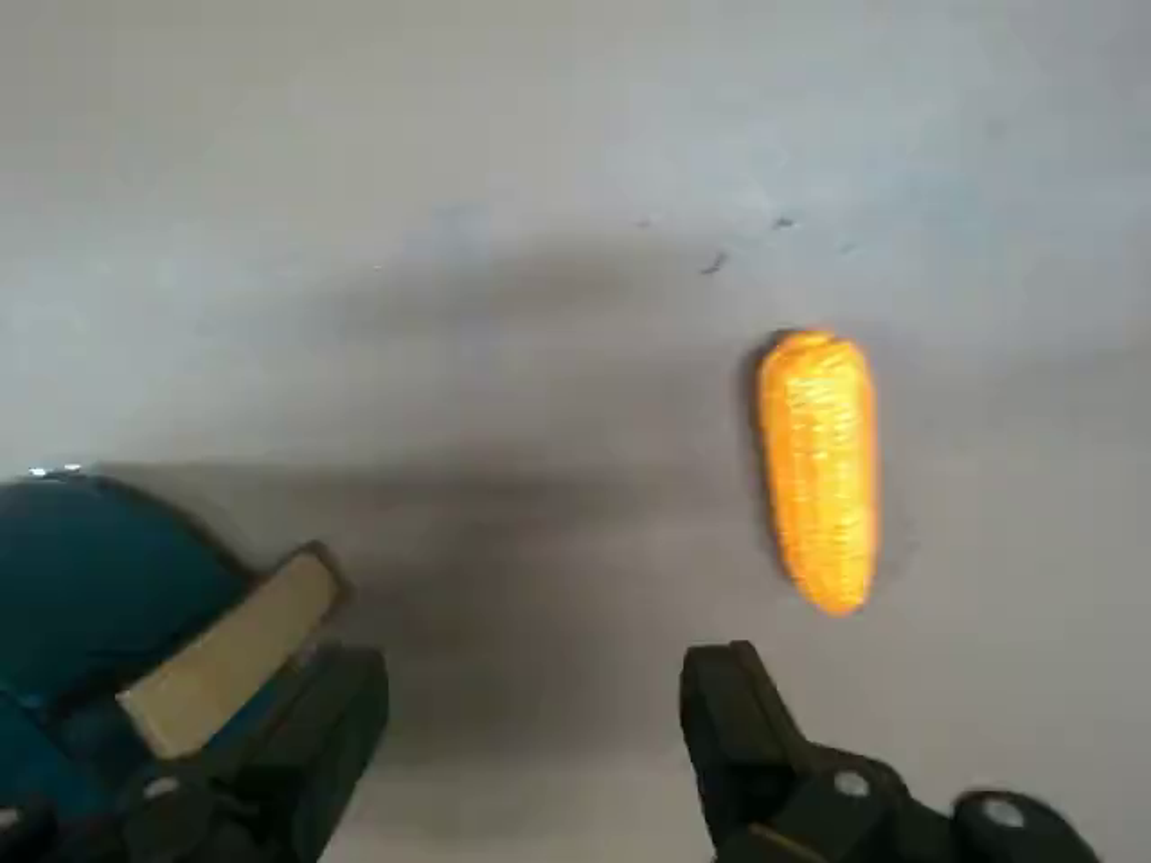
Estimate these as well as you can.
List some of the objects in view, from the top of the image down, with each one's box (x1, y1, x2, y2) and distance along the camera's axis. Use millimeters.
- yellow corn cob: [757, 331, 878, 615]; 283 mm
- teal object: [0, 473, 250, 814]; 303 mm
- beige wooden block: [117, 550, 340, 759]; 260 mm

